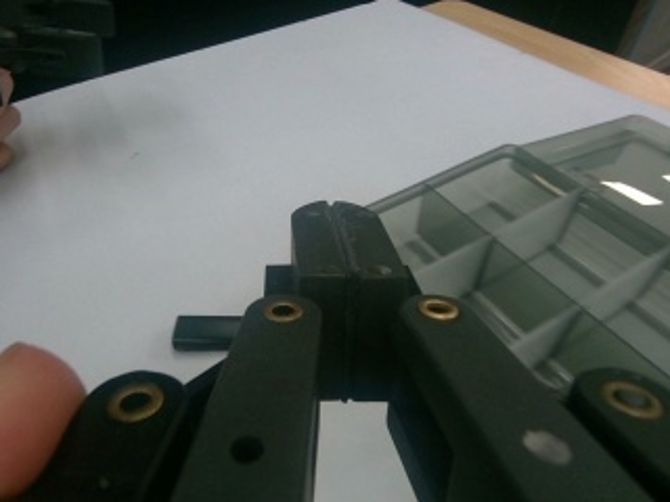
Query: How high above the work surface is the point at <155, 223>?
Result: It's 0.0 inches up.
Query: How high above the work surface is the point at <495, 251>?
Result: Its height is 1.3 inches.
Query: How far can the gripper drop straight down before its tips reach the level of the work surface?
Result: I'd estimate 4.2 inches.
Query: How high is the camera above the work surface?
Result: It's 7.6 inches up.
